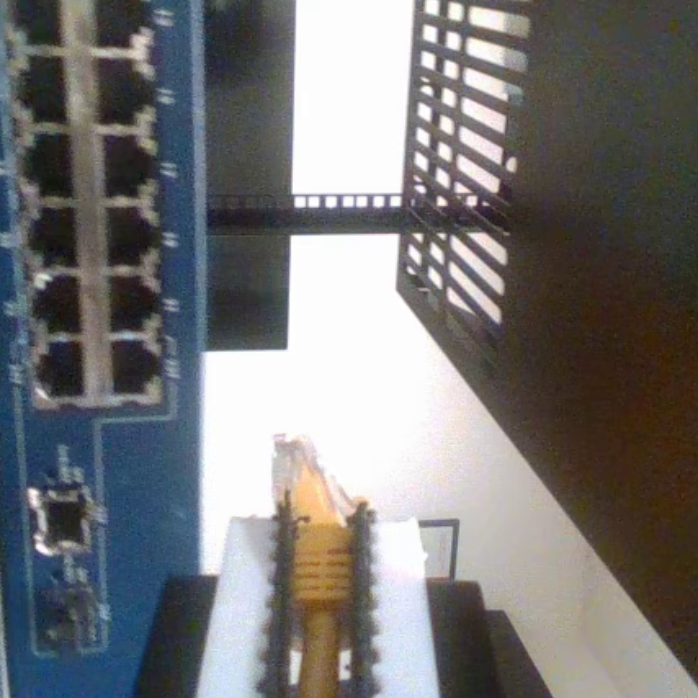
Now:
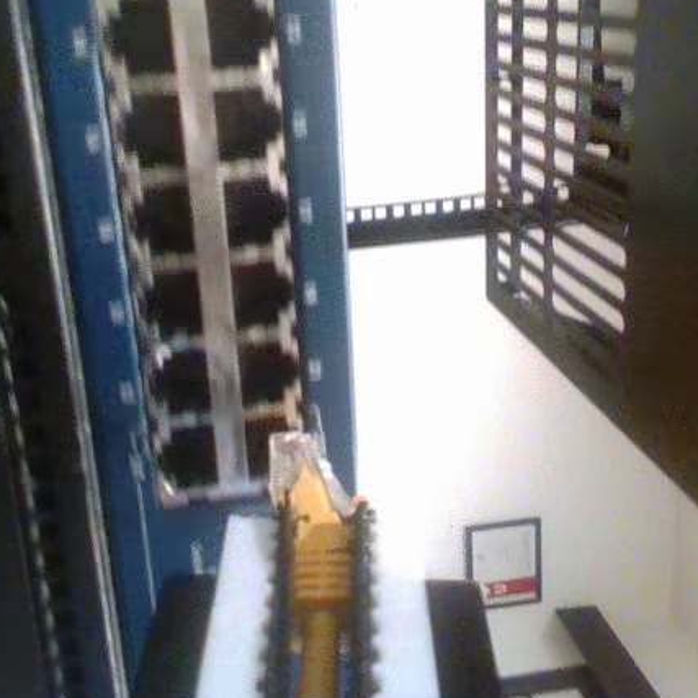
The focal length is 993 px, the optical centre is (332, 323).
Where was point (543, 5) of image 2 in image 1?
[458, 19]
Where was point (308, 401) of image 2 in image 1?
[166, 333]
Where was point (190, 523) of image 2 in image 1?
[60, 426]
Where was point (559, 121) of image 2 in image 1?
[466, 130]
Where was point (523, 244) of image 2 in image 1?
[433, 244]
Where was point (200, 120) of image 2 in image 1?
[82, 85]
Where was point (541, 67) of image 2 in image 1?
[455, 78]
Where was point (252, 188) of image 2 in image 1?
[125, 146]
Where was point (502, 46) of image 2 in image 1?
[426, 54]
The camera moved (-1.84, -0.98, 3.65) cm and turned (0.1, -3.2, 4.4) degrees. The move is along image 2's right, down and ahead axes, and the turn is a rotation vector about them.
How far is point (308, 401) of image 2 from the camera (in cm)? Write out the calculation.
Same point in image 1: (166, 333)
Lens distortion: small
With the camera's turn undone = (166, 333) rotated by (-0.1, 3.2, -4.4) degrees = (224, 345)
Shift in x = 224 - 308 = -84 px
Pixels from centre = 224 - 332 = -108 px
Depth = (focal length · move right - pixels from centre · move ahead) / shift = (993 · (-1.84) - (-108) · 3.65) / (-84) = (-1827.12 - (-394.2)) / (-84) = -1432.92 / (-84) = 17.1 cm
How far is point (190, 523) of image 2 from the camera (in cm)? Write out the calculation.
Same point in image 1: (60, 426)
Lens distortion: small
With the camera's turn undone = (60, 426) rotated by (-0.1, 3.2, -4.4) degrees = (127, 445)
Shift in y = 445 - 523 = -78 px
Pixels from centre = 445 - 323 = 122 px
Depth = (focal length · move down - pixels from centre · move ahead) / shift = (993 · (-0.98) - 122 · 3.65) / (-78) = (-973.14 - 445.3) / (-78) = -1418.44 / (-78) = 18.2 cm
